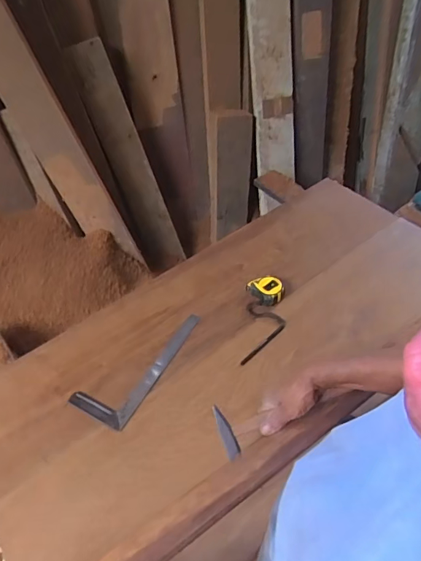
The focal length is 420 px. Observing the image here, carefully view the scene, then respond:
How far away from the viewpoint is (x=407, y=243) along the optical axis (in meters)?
1.071

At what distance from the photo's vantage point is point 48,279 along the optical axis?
1.112 m

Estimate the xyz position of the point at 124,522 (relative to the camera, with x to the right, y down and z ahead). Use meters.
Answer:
(-0.140, 0.394, 0.689)

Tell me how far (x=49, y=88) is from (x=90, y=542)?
0.968 metres

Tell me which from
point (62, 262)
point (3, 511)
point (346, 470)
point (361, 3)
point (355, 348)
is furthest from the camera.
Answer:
point (361, 3)

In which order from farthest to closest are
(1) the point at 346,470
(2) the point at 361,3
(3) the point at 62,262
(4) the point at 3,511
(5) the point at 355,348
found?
(2) the point at 361,3 > (3) the point at 62,262 > (5) the point at 355,348 > (4) the point at 3,511 > (1) the point at 346,470

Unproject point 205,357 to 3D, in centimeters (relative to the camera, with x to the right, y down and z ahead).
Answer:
(-1.0, 16.0, 87.7)

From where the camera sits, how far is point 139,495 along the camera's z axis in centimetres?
71.2

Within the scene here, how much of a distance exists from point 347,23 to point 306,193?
1.989 feet

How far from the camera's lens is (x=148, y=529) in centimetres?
55.8

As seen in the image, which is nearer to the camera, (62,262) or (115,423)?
(115,423)

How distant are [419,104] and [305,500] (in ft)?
5.000

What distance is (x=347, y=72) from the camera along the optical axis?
1.397 metres

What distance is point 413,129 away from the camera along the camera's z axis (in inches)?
61.05

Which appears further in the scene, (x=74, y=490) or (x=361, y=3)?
(x=361, y=3)

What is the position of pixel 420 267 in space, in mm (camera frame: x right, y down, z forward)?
(507, -30, 1021)

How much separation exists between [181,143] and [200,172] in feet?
0.396

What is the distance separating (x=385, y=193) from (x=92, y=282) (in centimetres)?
116.0

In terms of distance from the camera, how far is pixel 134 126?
127.5cm

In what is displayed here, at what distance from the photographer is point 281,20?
47.20 inches

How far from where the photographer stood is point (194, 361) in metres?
0.873

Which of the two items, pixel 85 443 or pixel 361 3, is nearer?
pixel 85 443

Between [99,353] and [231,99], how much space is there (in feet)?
2.941
